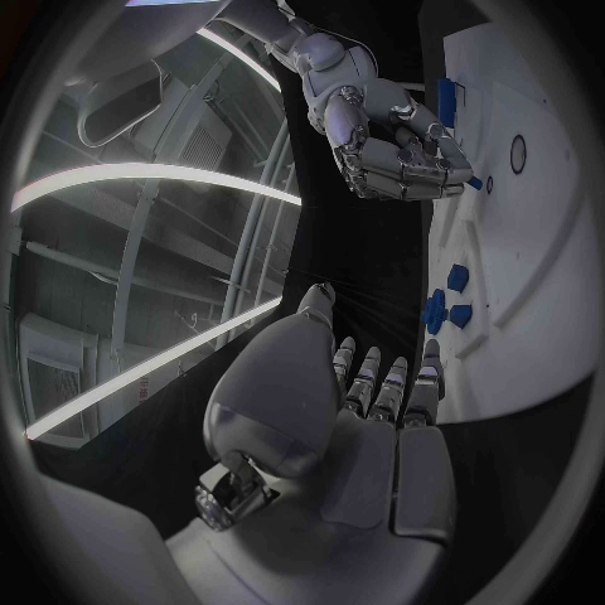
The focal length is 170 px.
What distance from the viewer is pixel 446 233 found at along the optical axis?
0.621ft

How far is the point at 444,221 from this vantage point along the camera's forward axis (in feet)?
0.600
